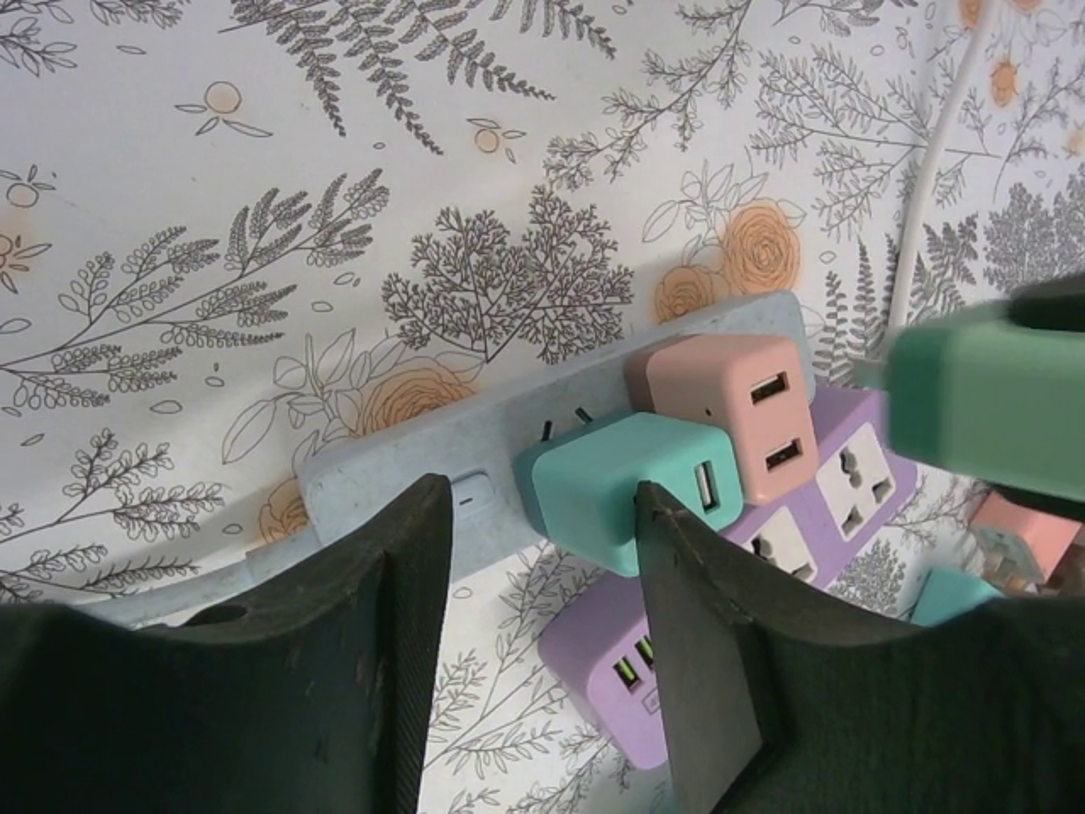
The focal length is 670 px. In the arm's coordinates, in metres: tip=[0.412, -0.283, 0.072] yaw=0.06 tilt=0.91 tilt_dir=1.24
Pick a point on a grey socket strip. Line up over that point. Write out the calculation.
Grey socket strip: pixel (390, 458)
Spot straight below the gripper: (484, 470)
Offset right in the picture ≈ -0.026 m
Offset up in the picture ≈ 0.005 m
Picture right, in the arm's axes = (cos(yaw), sin(yaw)) = (cos(0.06), sin(0.06)) = (0.998, 0.060)
Picture up, in the arm's axes = (-sin(yaw), cos(yaw)) = (-0.060, 0.998)
Move = offset right × picture right + offset up × picture up = -0.026 × (0.998, 0.060) + 0.005 × (-0.060, 0.998) = (-0.026, 0.003) m
Goal = tip + move = (0.412, -0.283) + (-0.026, 0.003) = (0.386, -0.280) m
Length of the move = √((-0.026)² + 0.003²) = 0.026 m
Lined up before moving (within 0.02 m)? 0.026 ≥ 0.02, so no
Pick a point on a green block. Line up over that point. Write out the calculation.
Green block: pixel (992, 392)
Spot straight below the gripper: (484, 470)
Offset right in the picture ≈ 0.054 m
Offset up in the picture ≈ 0.024 m
Picture right, in the arm's axes = (cos(yaw), sin(yaw)) = (cos(0.06), sin(0.06)) = (0.998, 0.060)
Picture up, in the arm's axes = (-sin(yaw), cos(yaw)) = (-0.060, 0.998)
Move = offset right × picture right + offset up × picture up = 0.054 × (0.998, 0.060) + 0.024 × (-0.060, 0.998) = (0.052, 0.027) m
Goal = tip + move = (0.412, -0.283) + (0.052, 0.027) = (0.464, -0.256) m
Length of the move = √(0.052² + 0.027²) = 0.059 m
Lined up before moving (within 0.02 m)? 0.059 ≥ 0.02, so no
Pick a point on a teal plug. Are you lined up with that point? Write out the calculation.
Teal plug: pixel (619, 494)
Spot straight below the gripper: (484, 470)
Offset right in the picture ≈ 0.016 m
Offset up in the picture ≈ 0.000 m
Picture right, in the arm's axes = (cos(yaw), sin(yaw)) = (cos(0.06), sin(0.06)) = (0.998, 0.060)
Picture up, in the arm's axes = (-sin(yaw), cos(yaw)) = (-0.060, 0.998)
Move = offset right × picture right + offset up × picture up = 0.016 × (0.998, 0.060) + 0.000 × (-0.060, 0.998) = (0.016, 0.001) m
Goal = tip + move = (0.412, -0.283) + (0.016, 0.001) = (0.428, -0.282) m
Length of the move = √(0.016² + 0.001²) = 0.016 m
Lined up (within 0.02 m)? 0.016 < 0.02, so yes
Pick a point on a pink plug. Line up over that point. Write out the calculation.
Pink plug: pixel (729, 407)
Spot straight below the gripper: (484, 470)
Offset right in the picture ≈ 0.047 m
Offset up in the picture ≈ 0.018 m
Picture right, in the arm's axes = (cos(yaw), sin(yaw)) = (cos(0.06), sin(0.06)) = (0.998, 0.060)
Picture up, in the arm's axes = (-sin(yaw), cos(yaw)) = (-0.060, 0.998)
Move = offset right × picture right + offset up × picture up = 0.047 × (0.998, 0.060) + 0.018 × (-0.060, 0.998) = (0.046, 0.021) m
Goal = tip + move = (0.412, -0.283) + (0.046, 0.021) = (0.458, -0.262) m
Length of the move = √(0.046² + 0.021²) = 0.051 m
Lined up before moving (within 0.02 m)? 0.051 ≥ 0.02, so no
